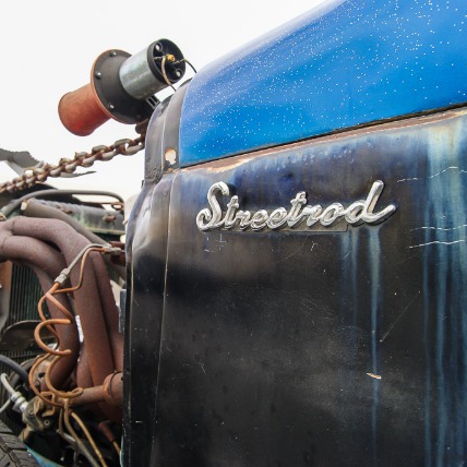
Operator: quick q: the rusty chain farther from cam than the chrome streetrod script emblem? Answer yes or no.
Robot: Yes
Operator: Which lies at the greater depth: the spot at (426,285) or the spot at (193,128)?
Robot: spot at (193,128)
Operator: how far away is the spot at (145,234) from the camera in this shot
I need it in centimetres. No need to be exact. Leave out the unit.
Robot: 97
